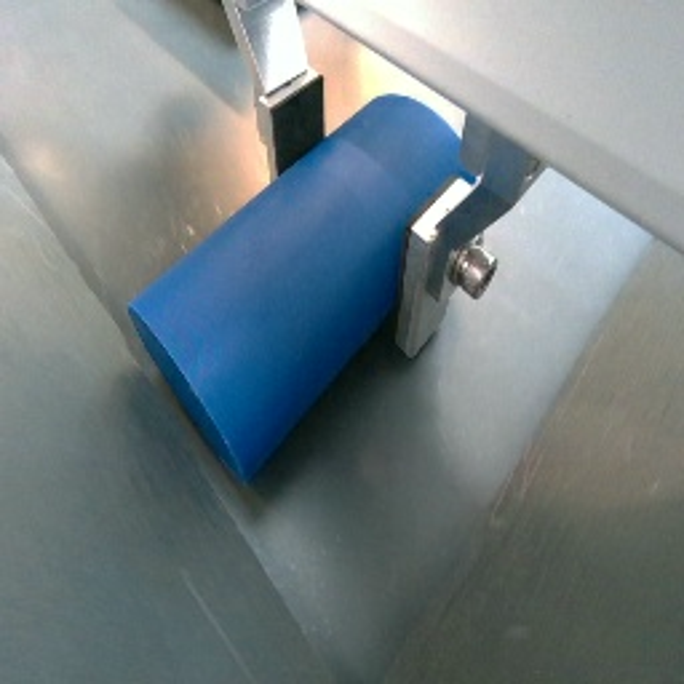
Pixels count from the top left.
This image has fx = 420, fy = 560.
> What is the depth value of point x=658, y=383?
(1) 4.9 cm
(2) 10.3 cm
(2) 10.3 cm
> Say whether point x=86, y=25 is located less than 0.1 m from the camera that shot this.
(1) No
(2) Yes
(1) No
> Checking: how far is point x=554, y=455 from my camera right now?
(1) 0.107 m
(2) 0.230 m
(1) 0.107 m
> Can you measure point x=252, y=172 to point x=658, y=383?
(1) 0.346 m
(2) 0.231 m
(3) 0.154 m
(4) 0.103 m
(3) 0.154 m
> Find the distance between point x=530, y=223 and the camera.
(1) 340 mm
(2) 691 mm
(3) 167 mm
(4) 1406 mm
(3) 167 mm
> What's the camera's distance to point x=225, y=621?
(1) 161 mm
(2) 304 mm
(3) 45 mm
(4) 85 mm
(4) 85 mm
